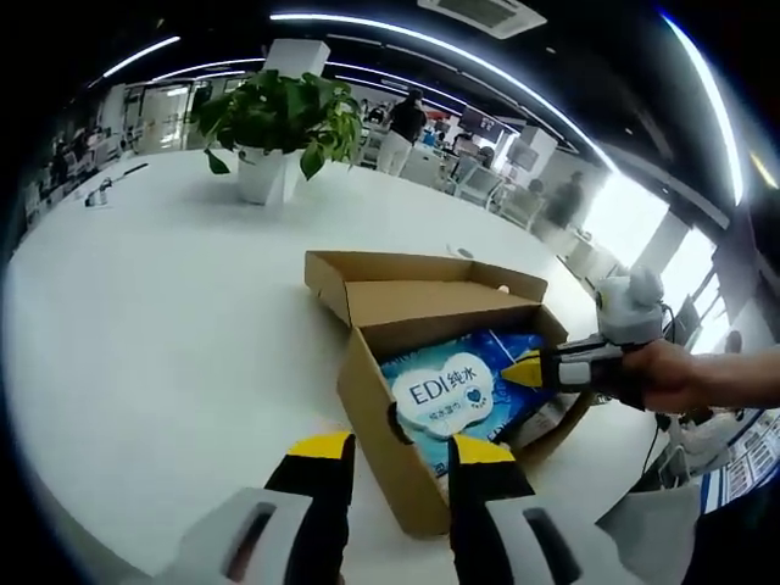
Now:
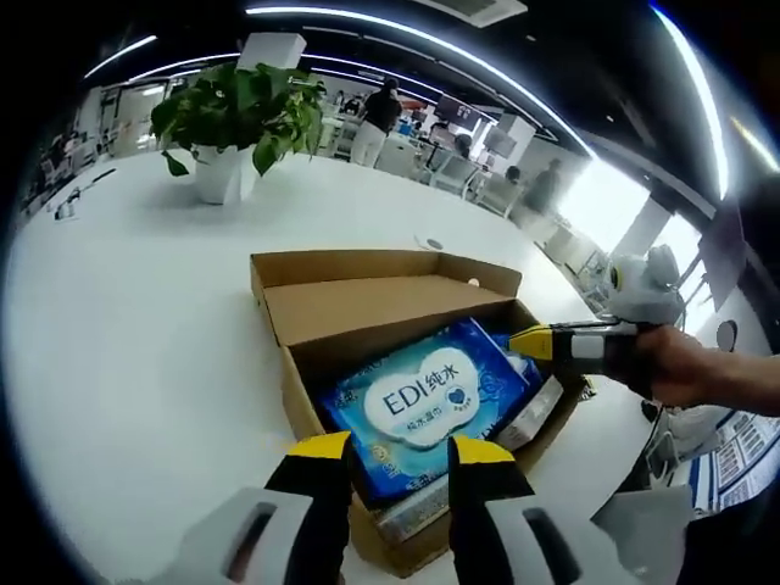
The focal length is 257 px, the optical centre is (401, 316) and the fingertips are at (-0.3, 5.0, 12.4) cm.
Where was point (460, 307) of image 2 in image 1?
[493, 308]
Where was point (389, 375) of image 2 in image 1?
[415, 369]
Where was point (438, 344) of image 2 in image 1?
[459, 348]
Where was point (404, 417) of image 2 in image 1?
[427, 407]
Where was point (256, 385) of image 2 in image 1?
[309, 371]
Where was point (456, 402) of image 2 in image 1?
[473, 400]
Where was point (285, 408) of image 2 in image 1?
[339, 392]
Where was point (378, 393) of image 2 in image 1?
[405, 383]
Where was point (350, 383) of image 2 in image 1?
[383, 371]
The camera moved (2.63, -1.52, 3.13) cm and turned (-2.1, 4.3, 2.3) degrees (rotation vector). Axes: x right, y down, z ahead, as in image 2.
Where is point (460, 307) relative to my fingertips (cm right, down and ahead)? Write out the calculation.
Same point in image 1: (493, 308)
Lens distortion: too large to triangulate
Depth ≈ 25.5 cm
Right of the camera = (x − centre x) × depth / focal length = (460 − 401) × 25.5 / 257 = 5.9 cm
Down from the camera = (y − centre y) × depth / focal length = (307 − 316) × 25.5 / 257 = -0.9 cm
Offset = (right, down, depth) − fingertips = (5.9, -0.9, 25.5) − (-0.3, 5.0, 12.4) = (6.2, -5.9, 13.1) cm
Would the fingertips close on that exact spot? no
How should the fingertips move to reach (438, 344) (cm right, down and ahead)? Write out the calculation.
Same point in image 1: (459, 348)
Lens distortion: too large to triangulate
Depth ≈ 24.8 cm
Right of the camera = (x − centre x) × depth / focal length = (438 − 401) × 24.8 / 257 = 3.6 cm
Down from the camera = (y − centre y) × depth / focal length = (344 − 316) × 24.8 / 257 = 2.7 cm
Offset = (right, down, depth) − fingertips = (3.6, 2.7, 24.8) − (-0.3, 5.0, 12.4) = (3.9, -2.3, 12.4) cm
Would the fingertips close on that exact spot? no
